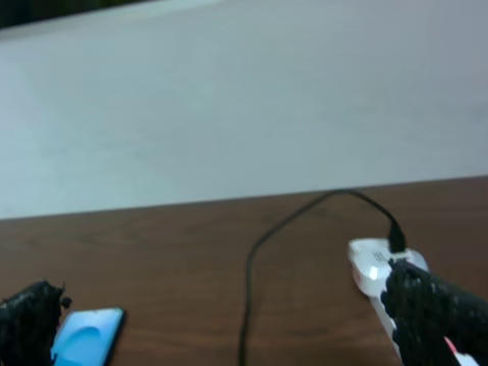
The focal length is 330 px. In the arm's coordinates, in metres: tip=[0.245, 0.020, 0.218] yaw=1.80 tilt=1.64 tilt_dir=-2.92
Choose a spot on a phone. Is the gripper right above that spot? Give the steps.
Phone: pixel (88, 331)
Going straight down, the gripper lands: below the image
Error right in the image ≈ -0.172 m
Error up in the image ≈ 0.219 m
Image right, in the arm's axes = (cos(yaw), sin(yaw)) = (cos(1.80), sin(1.80)) = (-0.227, 0.974)
Image up, in the arm's axes = (-sin(yaw), cos(yaw)) = (-0.974, -0.227)
Move = error right × image right + error up × image up = -0.172 × (-0.227, 0.974) + 0.219 × (-0.974, -0.227) = (-0.174, -0.217) m
New position = tip + move = (0.245, 0.020) + (-0.174, -0.217) = (0.071, -0.197) m
Length of the move = √((-0.174)² + (-0.217)²) = 0.278 m
Lined up (within 0.02 m)? 0.278 ≥ 0.02, so no
